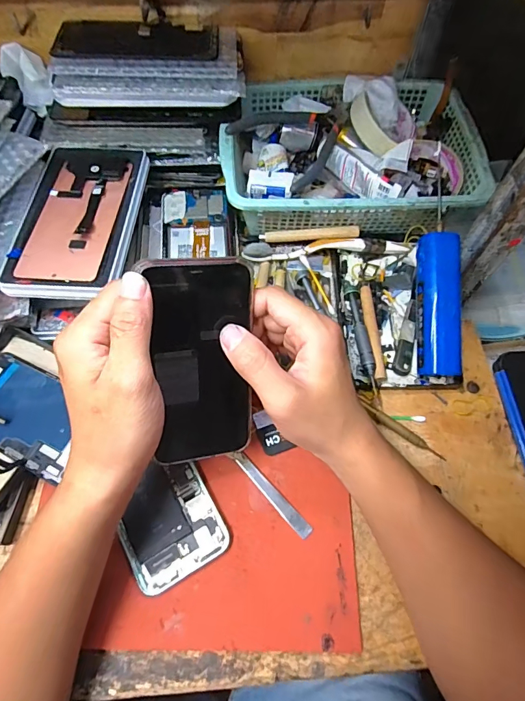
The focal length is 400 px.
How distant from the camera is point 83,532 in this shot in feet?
0.760

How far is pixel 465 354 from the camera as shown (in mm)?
395

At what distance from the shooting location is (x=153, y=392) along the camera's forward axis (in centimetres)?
23.1

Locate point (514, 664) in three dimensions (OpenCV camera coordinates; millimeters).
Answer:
(150, 187, 238)

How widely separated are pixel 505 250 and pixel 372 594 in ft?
0.983

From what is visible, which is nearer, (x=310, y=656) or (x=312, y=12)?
(x=310, y=656)

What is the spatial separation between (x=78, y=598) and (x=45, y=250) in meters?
0.278

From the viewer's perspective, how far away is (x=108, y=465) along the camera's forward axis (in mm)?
229

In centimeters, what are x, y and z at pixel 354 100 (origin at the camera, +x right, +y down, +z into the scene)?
(10.2, -27.6, 44.1)

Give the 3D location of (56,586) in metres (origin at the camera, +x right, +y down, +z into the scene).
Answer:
(-0.119, 0.137, 0.231)

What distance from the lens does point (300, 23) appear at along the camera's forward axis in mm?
409

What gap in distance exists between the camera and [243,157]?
0.462 meters

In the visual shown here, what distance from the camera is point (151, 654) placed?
286 mm

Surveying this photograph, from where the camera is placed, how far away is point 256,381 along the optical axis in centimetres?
24.4

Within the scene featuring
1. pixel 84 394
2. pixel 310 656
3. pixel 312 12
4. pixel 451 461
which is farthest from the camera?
pixel 312 12

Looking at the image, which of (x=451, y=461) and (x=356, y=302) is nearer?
(x=451, y=461)

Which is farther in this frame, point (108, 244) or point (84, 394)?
point (108, 244)

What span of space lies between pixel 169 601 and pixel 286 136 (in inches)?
17.93

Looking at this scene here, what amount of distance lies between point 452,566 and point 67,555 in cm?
23.4

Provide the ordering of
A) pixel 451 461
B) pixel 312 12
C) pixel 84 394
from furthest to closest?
pixel 312 12 > pixel 451 461 > pixel 84 394

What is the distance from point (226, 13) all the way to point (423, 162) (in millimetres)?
258

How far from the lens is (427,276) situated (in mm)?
368

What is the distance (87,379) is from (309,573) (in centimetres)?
22.1
